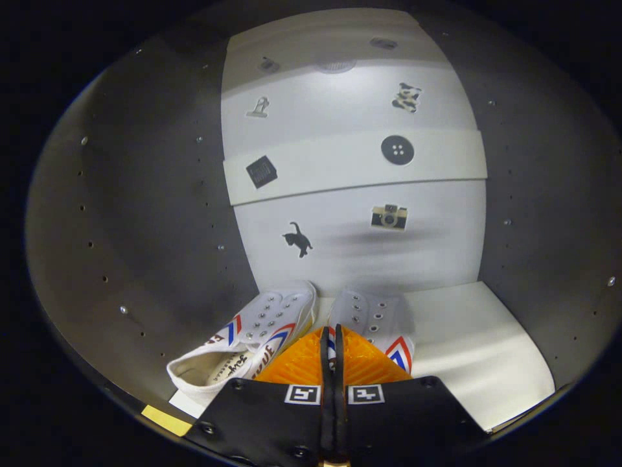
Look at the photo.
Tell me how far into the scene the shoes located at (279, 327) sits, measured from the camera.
7.0 in
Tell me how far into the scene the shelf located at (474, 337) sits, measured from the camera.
5.2 in
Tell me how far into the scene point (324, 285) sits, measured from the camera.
11.0 in
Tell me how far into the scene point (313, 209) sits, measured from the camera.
10.0 in
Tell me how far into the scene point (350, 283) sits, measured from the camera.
10.7 in
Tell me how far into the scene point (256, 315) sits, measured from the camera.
8.1 in
